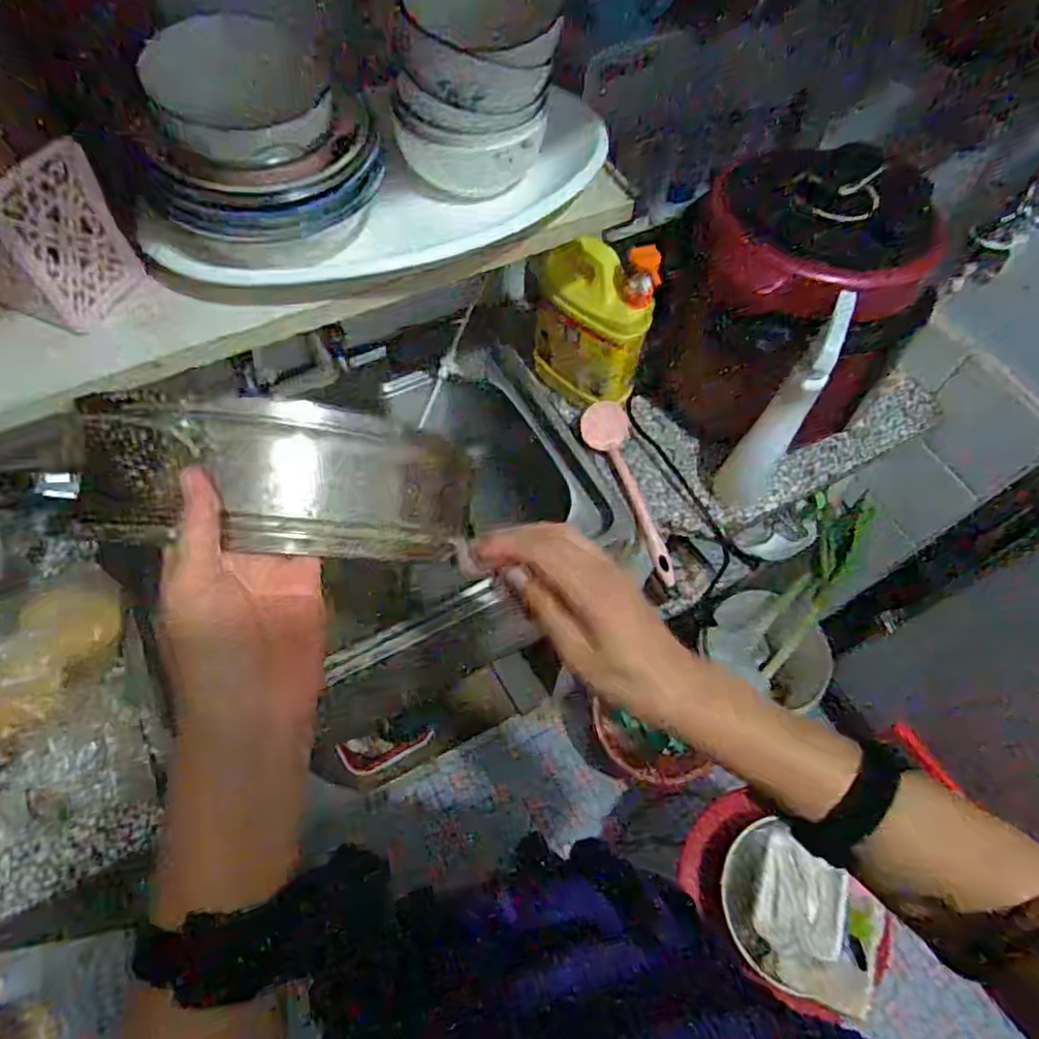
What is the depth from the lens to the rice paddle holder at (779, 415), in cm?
69.4
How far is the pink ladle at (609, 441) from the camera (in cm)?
80.8
